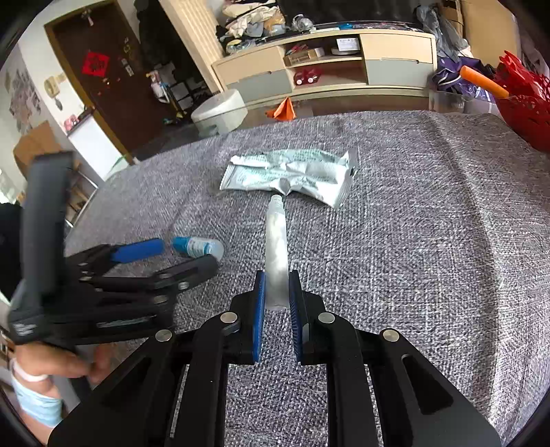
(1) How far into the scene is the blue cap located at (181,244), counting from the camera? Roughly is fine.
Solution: ~0.18 meters
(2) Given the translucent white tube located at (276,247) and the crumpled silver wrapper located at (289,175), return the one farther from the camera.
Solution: the crumpled silver wrapper
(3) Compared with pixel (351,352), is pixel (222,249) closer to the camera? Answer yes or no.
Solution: no
